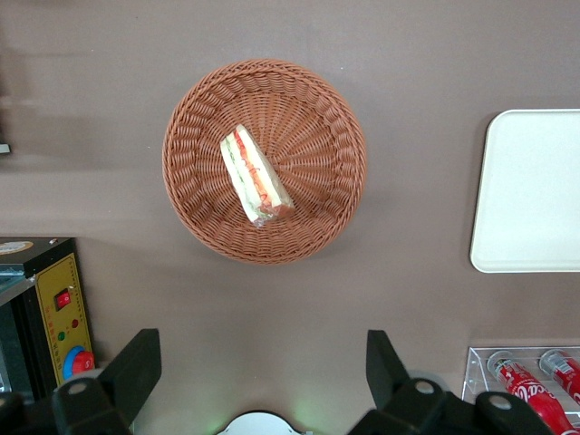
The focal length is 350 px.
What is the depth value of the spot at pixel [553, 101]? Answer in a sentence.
The spot at pixel [553, 101] has a depth from the camera of 52.6 cm.
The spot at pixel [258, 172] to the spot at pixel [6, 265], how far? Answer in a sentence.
As the crow flies, the spot at pixel [258, 172] to the spot at pixel [6, 265] is 36.7 cm.
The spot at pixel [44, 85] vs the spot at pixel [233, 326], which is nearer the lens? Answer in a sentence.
In this photo, of the spot at pixel [44, 85] and the spot at pixel [233, 326], the one closer to the camera is the spot at pixel [44, 85].
